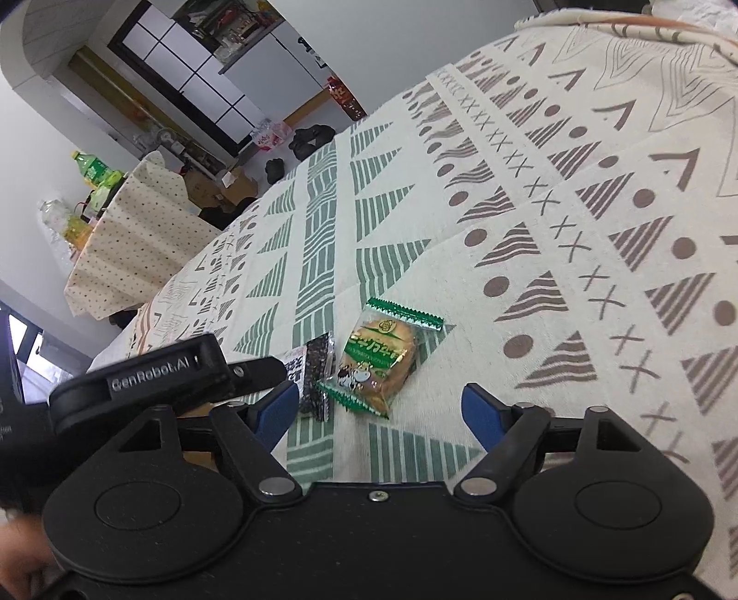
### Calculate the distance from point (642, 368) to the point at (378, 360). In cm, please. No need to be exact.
Just about 16 centimetres.

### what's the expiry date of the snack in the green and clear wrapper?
Can't tell from this photo.

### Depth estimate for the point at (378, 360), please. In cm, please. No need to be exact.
22 centimetres.

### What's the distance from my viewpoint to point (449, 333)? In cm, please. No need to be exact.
22 centimetres, roughly.

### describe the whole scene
A black gripper marked GenRobot.AI is held over a patterned cloth, with two small snack packets lying between its jaws. The view is tilted, and a table with a dotted cover and bottles on it is in the background at left. Further back there's a doorway with a dark-framed paned window or door beyond it.

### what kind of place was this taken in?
It looks like a room in a home, with white walls and a doorway to another area.

